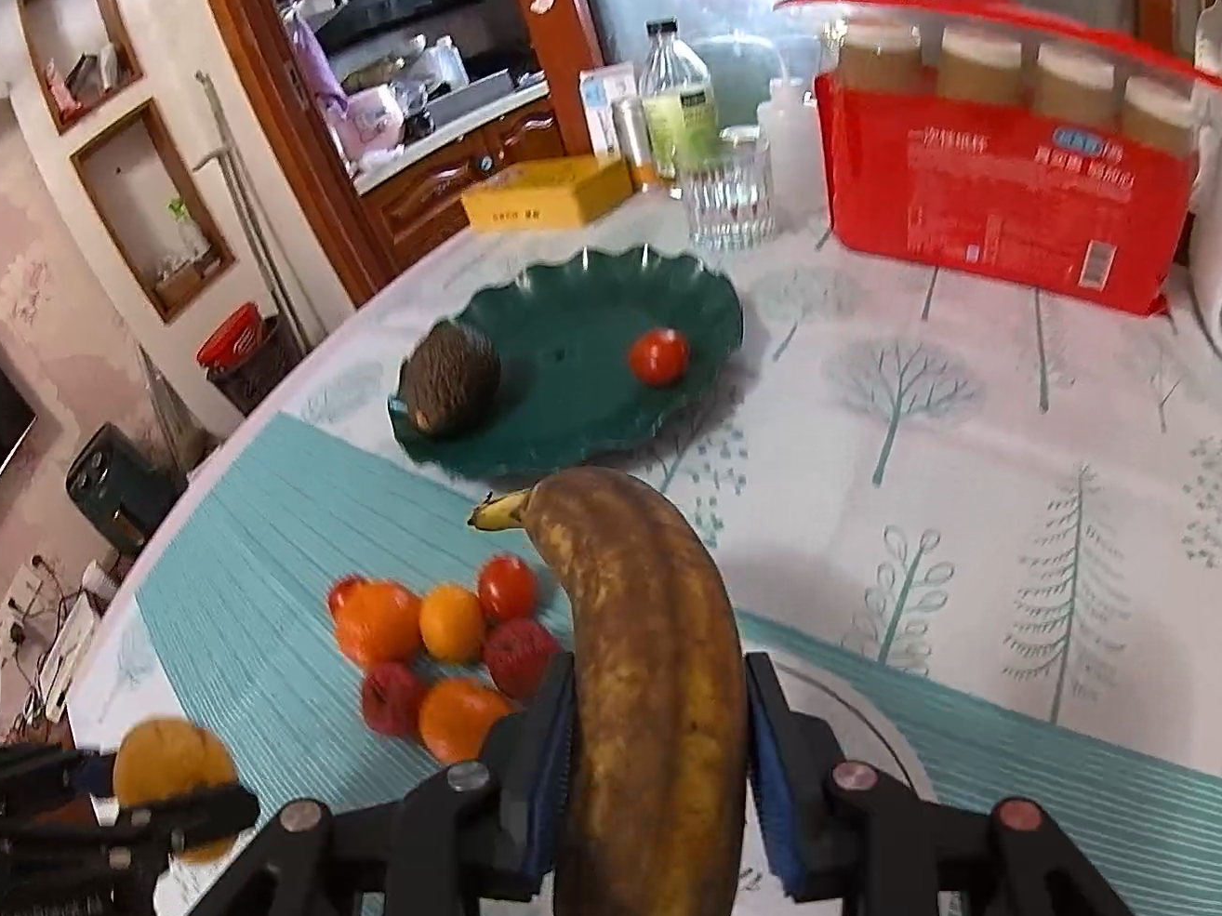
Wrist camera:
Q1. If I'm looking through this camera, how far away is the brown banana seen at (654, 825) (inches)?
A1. 3.2 in.

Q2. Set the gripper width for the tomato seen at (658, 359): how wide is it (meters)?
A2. 0.035 m.

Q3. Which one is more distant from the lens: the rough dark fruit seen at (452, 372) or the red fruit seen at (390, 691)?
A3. The rough dark fruit.

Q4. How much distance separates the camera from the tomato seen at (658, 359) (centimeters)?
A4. 31.4 cm.

